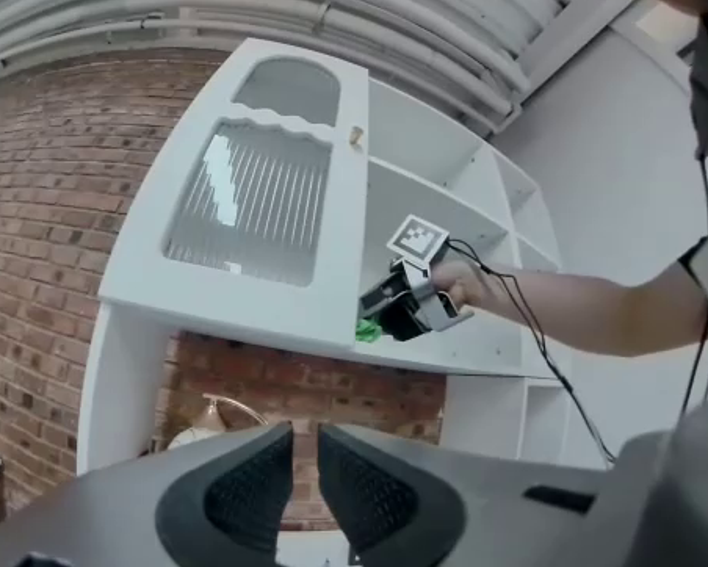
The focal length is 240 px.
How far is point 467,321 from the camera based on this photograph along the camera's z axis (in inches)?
23.61

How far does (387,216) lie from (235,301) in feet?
1.359

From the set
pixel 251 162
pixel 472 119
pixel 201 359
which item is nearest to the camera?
pixel 251 162

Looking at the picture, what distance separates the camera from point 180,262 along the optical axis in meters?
0.216

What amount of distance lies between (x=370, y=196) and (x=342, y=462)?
1.567ft

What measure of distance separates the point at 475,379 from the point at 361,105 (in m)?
0.653

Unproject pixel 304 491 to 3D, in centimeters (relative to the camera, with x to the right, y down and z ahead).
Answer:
(-10.2, 52.0, 45.6)

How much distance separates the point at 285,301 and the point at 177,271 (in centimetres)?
12.6

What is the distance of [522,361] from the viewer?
440 mm

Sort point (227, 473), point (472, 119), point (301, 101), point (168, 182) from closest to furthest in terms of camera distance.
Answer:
point (227, 473) < point (168, 182) < point (301, 101) < point (472, 119)

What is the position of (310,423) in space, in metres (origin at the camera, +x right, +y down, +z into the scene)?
(-0.096, 0.345, 0.515)

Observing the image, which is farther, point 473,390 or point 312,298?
point 473,390

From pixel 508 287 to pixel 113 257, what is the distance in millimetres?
486

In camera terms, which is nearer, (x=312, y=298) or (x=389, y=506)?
(x=389, y=506)

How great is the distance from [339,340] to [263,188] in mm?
220

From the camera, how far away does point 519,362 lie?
0.443 meters

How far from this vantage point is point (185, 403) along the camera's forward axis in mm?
408

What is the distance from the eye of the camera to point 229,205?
26.5cm

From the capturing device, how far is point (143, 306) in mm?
187

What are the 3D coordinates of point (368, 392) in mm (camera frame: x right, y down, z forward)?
(47, 290, 601)

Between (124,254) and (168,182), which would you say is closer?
(124,254)

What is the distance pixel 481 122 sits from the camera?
1.224 metres

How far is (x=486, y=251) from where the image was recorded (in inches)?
23.33
